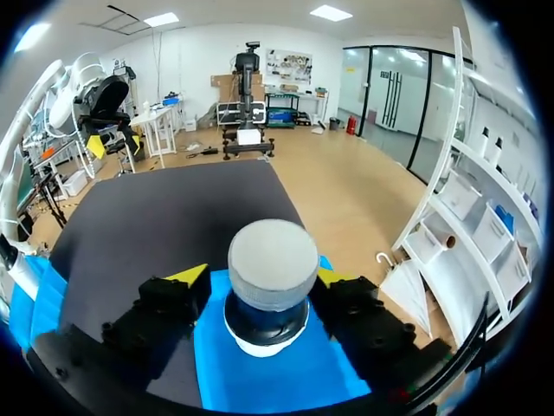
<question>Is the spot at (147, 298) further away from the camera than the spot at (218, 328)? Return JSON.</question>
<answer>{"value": false}</answer>
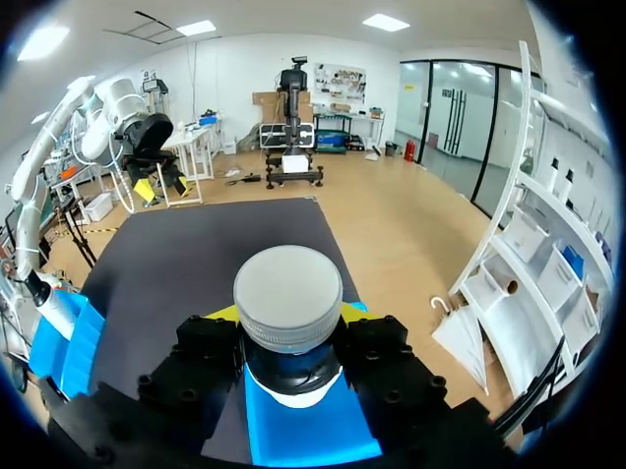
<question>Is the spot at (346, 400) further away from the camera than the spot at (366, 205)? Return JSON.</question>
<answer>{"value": false}</answer>
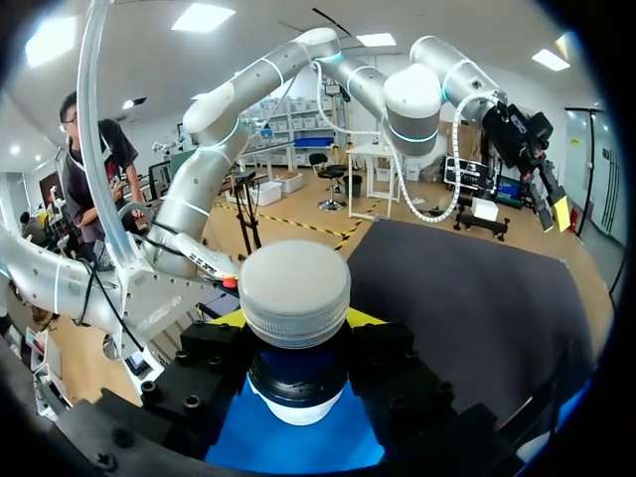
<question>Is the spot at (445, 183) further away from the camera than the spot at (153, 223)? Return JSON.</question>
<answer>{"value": true}</answer>
